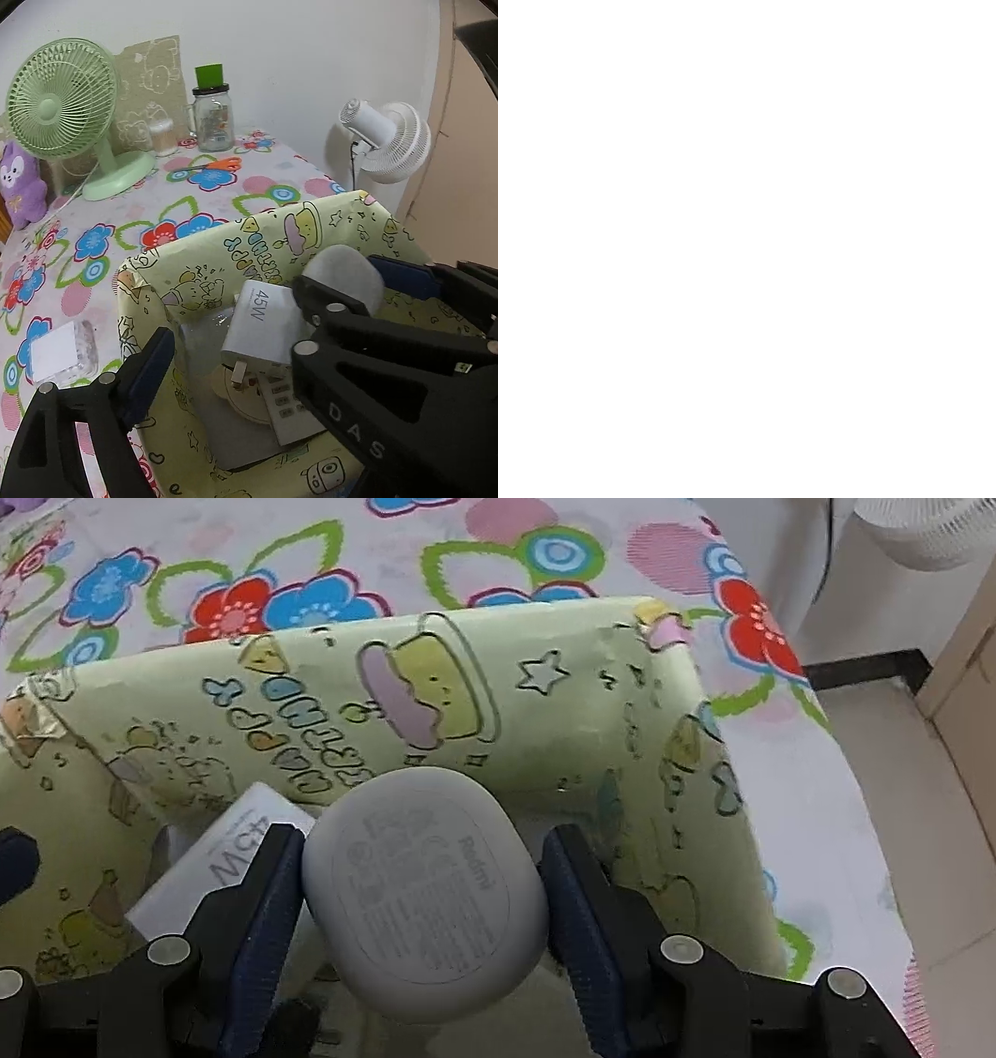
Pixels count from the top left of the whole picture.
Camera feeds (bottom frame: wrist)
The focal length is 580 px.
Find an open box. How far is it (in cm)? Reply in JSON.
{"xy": [699, 800], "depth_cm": 10.9}
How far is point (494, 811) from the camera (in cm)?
11.3
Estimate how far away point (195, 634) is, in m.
0.306
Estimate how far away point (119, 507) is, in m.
0.432
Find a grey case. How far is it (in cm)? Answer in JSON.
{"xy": [425, 893], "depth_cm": 10.4}
